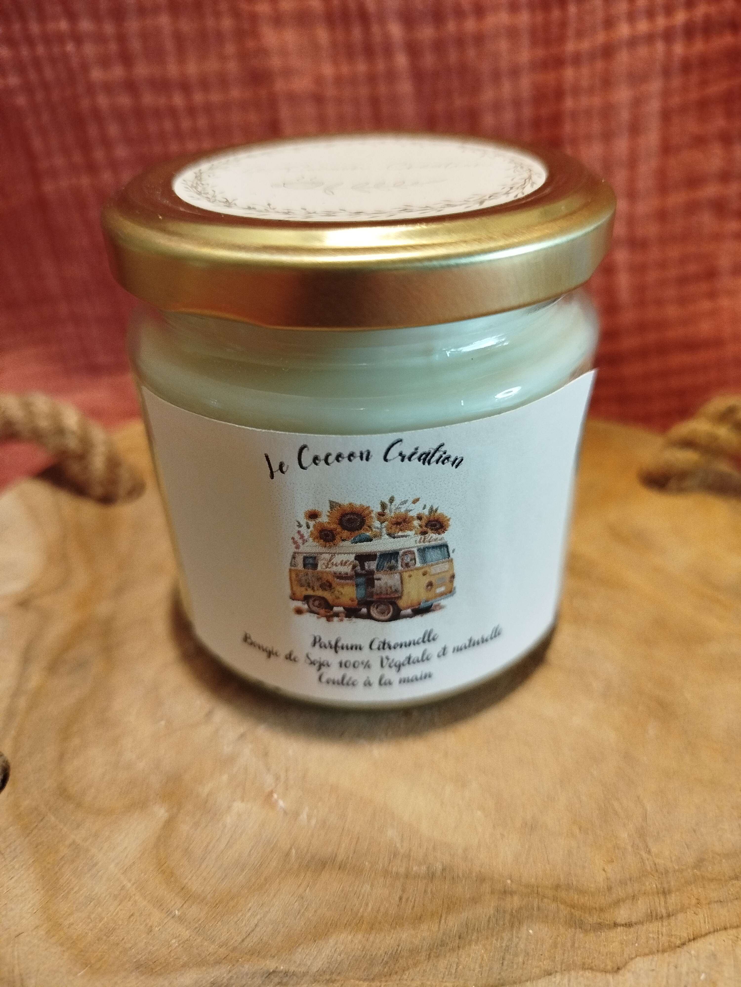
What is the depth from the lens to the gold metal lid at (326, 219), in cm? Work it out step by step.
Opposite edges: (101, 223), (613, 223)
True span across the view ≈ 7.5 cm
Apparent span = 613 − 101 = 512 px
Focal length ≈ 690 px
Distance = focal length × true span / apparent span = 690 × 7.5 / 512 = 10.1 cm
